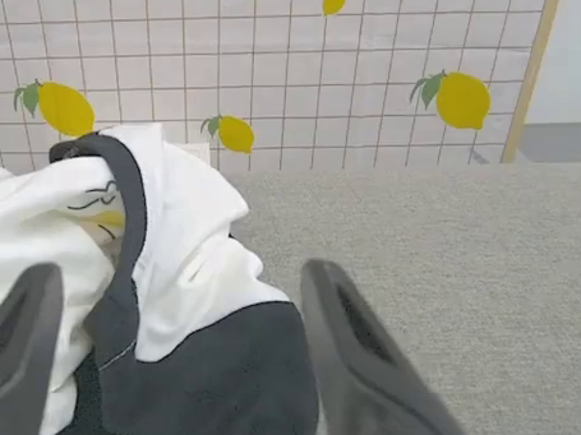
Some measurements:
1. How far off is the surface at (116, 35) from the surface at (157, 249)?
70 cm
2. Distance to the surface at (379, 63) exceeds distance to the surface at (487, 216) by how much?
53 cm
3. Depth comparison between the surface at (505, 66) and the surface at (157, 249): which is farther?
The surface at (505, 66)
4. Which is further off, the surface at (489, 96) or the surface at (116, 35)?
The surface at (489, 96)
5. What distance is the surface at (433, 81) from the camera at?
97 cm
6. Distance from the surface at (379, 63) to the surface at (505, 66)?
18 cm
